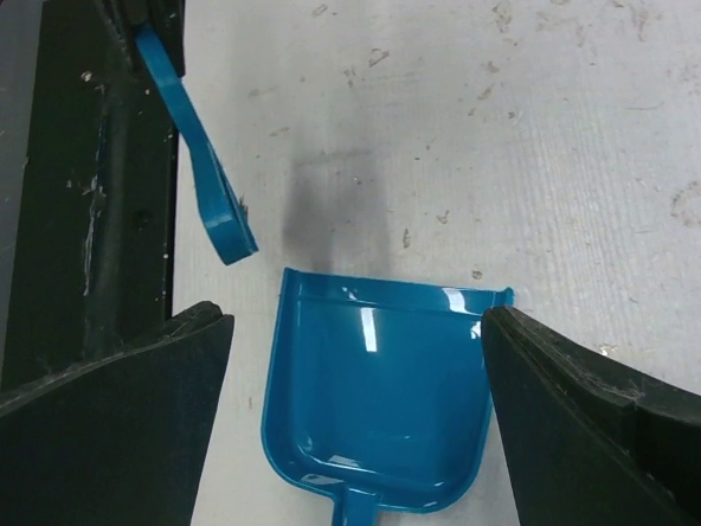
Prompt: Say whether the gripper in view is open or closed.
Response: The gripper is open, with a wide gap between its two dark fingers.

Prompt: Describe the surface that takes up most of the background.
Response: It is a pale, whitish surface with scattered bits of debris and some stains.

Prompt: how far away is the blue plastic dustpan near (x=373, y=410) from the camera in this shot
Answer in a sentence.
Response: The camera is 279mm from the blue plastic dustpan near (x=373, y=410).

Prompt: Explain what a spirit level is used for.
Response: A spirit level is used to check whether a surface is perfectly horizontal or vertical.

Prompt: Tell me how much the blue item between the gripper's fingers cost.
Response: I can't tell what it cost from a photo.

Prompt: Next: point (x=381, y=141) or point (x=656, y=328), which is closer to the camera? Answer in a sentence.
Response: Point (x=656, y=328) is nearer.

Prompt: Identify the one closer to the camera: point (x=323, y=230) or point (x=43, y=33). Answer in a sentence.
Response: Point (x=323, y=230) is closer to the camera.

